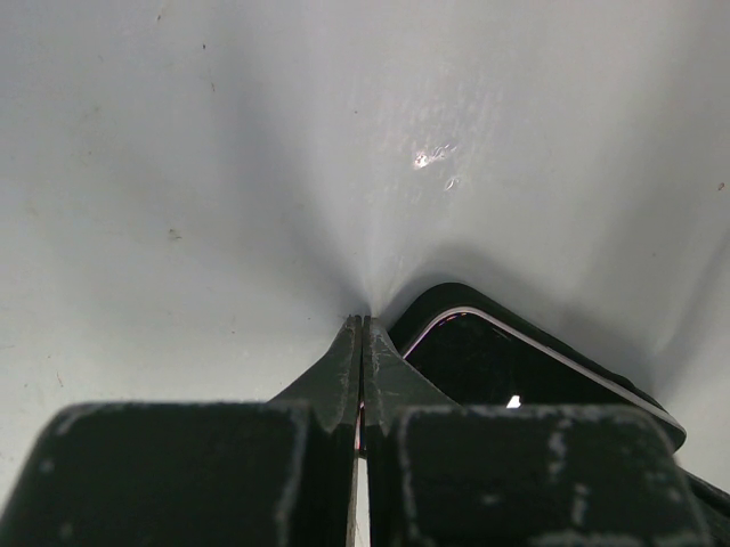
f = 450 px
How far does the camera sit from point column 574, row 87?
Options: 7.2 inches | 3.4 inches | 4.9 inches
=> 4.9 inches
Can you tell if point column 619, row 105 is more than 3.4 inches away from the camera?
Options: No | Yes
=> Yes
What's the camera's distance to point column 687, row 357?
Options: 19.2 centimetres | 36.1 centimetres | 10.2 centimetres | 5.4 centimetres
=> 19.2 centimetres
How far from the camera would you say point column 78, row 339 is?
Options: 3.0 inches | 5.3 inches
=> 5.3 inches
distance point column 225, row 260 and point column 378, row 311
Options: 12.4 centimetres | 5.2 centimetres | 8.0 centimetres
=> 5.2 centimetres
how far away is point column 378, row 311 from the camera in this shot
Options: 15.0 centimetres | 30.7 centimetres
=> 15.0 centimetres
